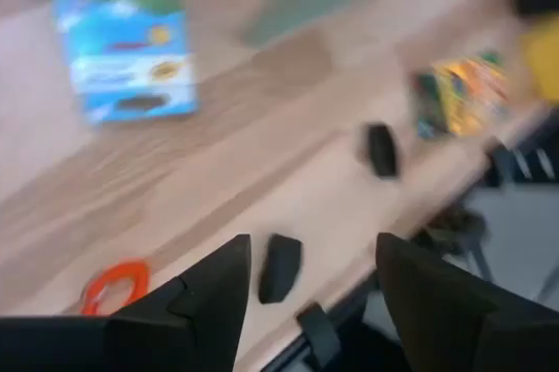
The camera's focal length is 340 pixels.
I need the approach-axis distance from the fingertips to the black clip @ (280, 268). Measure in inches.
5.5 inches
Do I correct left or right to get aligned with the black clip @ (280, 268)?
Left
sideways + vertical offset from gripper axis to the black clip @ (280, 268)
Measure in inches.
Left by 0.6 inches / down by 3.9 inches
